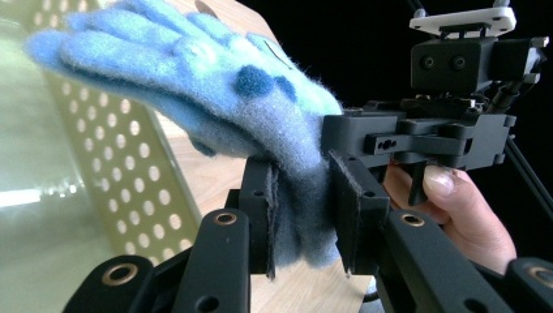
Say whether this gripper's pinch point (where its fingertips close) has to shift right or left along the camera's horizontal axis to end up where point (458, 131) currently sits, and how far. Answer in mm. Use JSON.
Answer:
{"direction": "right", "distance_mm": 81}

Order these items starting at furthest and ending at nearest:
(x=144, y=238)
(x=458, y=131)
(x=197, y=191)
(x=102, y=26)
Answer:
(x=197, y=191) > (x=144, y=238) > (x=458, y=131) > (x=102, y=26)

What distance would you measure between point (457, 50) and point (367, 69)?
1123 millimetres

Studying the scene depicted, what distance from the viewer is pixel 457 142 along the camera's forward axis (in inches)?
5.46

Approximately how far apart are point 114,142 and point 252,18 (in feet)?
1.76

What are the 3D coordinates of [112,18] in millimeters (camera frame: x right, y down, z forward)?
(-53, -44, 90)

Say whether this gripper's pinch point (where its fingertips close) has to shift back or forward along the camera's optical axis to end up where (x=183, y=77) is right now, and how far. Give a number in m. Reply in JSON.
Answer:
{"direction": "back", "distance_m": 0.023}

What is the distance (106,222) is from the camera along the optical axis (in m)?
0.19

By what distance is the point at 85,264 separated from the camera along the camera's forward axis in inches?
6.82

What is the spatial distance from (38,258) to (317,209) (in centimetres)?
16.5

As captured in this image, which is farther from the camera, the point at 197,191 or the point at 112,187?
the point at 197,191

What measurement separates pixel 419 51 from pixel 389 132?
0.10 meters

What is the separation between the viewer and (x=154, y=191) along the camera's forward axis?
0.16 m

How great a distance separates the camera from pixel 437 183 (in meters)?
0.16

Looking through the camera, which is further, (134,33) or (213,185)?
(213,185)

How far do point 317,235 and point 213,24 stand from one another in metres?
0.09

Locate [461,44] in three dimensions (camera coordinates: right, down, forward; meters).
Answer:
(0.112, -0.068, 0.171)

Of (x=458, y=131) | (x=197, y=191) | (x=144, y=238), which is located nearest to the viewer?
(x=458, y=131)

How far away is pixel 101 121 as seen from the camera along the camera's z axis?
7.11 inches

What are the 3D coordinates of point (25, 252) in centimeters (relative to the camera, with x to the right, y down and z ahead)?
(-13.9, 5.3, 15.6)

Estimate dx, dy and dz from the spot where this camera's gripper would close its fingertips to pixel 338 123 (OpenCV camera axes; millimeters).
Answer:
(17, -22, 7)

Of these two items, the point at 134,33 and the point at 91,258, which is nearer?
the point at 134,33

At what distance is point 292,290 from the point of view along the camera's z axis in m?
0.30

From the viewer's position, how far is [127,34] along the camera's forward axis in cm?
9.2

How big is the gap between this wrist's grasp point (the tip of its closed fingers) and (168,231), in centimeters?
9.1

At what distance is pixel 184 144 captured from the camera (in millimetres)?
288

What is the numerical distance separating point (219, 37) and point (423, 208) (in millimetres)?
166
